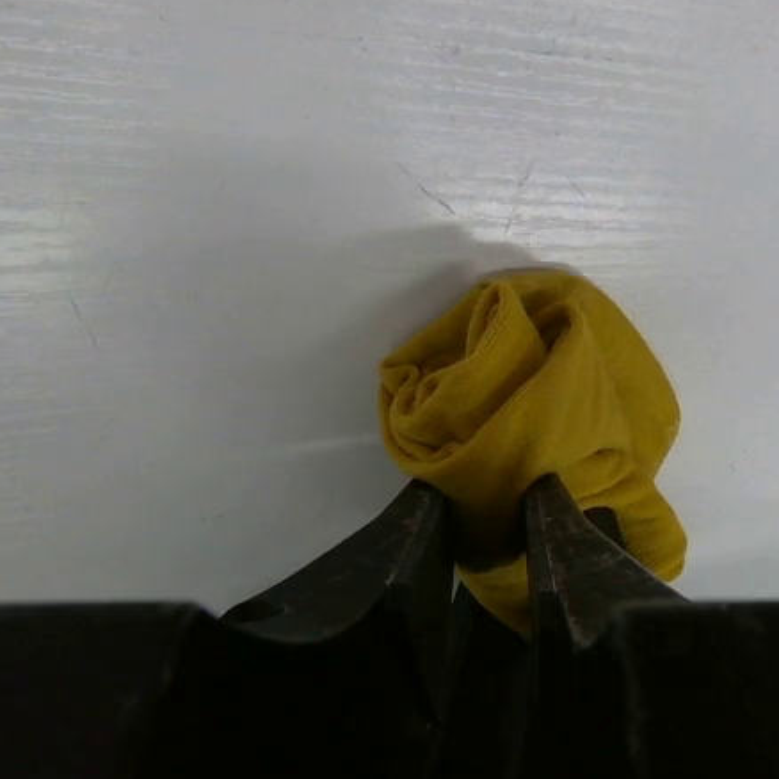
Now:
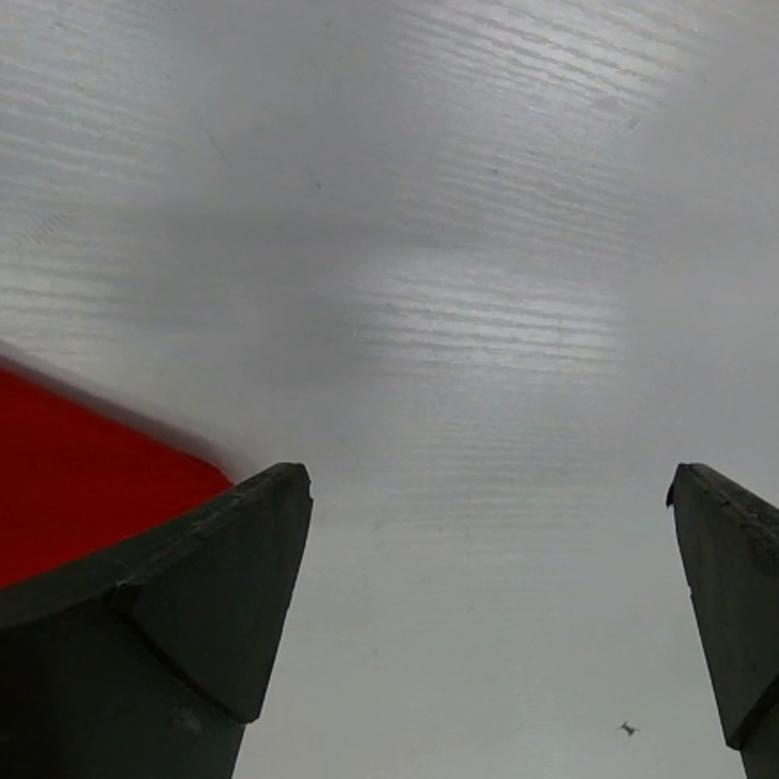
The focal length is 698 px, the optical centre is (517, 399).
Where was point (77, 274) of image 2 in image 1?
out of view
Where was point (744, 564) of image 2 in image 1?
on the gripper
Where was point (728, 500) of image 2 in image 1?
on the gripper
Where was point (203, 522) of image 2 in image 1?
on the gripper
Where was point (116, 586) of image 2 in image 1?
on the gripper
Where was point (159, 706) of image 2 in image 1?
on the gripper
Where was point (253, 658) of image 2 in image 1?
on the gripper
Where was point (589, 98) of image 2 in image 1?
out of view
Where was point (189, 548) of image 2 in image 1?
on the gripper
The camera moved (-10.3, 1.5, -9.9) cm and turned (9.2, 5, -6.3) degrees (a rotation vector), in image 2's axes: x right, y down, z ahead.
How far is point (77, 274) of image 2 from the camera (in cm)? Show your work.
Match in image 1: out of view, so can't triangulate
Depth by eye ≈ 16.3 cm
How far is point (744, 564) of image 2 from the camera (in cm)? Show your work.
Match in image 1: it moves with the camera, so can't triangulate
Depth by eye ≈ 10.6 cm
